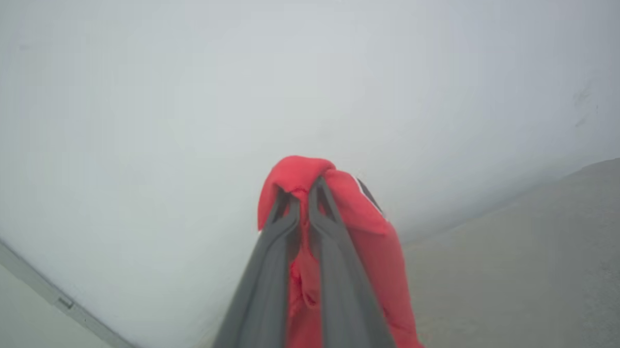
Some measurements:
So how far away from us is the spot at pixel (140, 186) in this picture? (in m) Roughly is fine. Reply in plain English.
The range from the camera to the spot at pixel (140, 186) is 0.48 m.
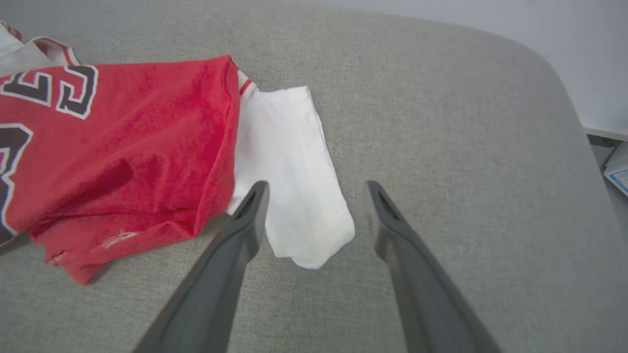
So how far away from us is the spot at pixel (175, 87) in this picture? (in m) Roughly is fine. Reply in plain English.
The range from the camera to the spot at pixel (175, 87) is 0.16 m.
